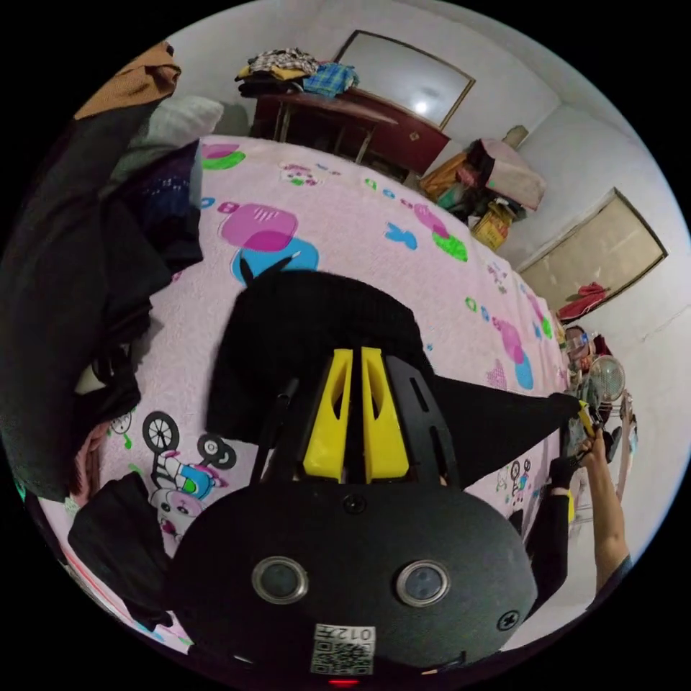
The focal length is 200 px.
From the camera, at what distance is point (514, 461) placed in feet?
0.992

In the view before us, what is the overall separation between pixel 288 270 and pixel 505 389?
45.6 cm

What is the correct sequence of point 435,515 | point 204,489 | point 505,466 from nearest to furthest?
point 435,515 < point 204,489 < point 505,466

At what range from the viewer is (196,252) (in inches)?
7.92

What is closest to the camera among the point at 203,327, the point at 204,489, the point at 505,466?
the point at 204,489

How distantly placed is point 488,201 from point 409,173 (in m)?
0.990

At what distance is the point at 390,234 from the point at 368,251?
87 mm

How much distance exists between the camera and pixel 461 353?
31.5cm

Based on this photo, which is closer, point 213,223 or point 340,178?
point 213,223

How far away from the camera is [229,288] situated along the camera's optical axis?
218 mm

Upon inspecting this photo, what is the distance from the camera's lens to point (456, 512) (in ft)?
0.137

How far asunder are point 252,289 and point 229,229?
0.122 metres

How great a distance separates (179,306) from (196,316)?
3.0 centimetres

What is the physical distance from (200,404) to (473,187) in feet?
8.360

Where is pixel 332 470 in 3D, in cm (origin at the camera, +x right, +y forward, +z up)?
(-0.5, 6.2, -4.1)

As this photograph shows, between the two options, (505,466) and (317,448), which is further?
(505,466)

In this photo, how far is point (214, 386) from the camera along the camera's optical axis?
181mm

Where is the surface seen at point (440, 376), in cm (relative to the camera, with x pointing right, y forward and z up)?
(14.0, 28.5, -3.7)

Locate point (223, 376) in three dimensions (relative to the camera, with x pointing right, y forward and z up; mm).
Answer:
(-129, 187, -26)

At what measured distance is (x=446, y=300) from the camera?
0.344m

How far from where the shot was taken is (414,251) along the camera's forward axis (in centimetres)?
35.9

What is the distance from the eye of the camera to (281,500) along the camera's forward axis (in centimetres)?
4.6

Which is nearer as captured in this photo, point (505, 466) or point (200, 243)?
point (200, 243)
